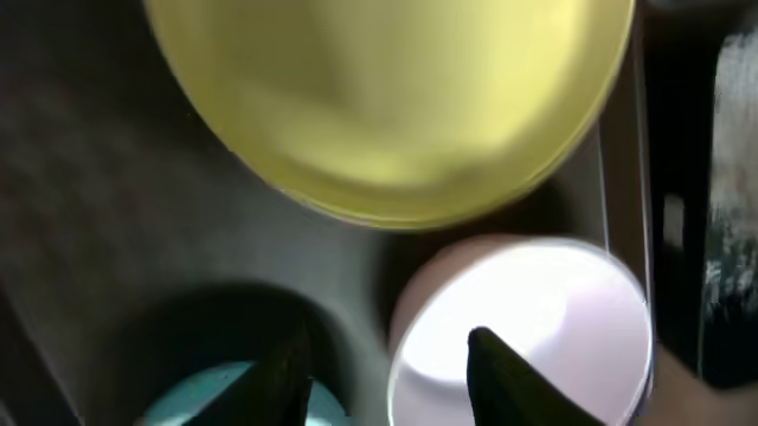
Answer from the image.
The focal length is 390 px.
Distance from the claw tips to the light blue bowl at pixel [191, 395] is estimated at 11.8 centimetres.
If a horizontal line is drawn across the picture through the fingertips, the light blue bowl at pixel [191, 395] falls below it.
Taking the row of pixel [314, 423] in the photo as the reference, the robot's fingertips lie above it.
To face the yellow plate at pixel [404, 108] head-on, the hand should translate 1.1 centimetres right and 4.0 centimetres up.
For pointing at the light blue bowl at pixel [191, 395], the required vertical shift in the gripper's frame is down.
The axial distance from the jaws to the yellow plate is 9.8 centimetres.
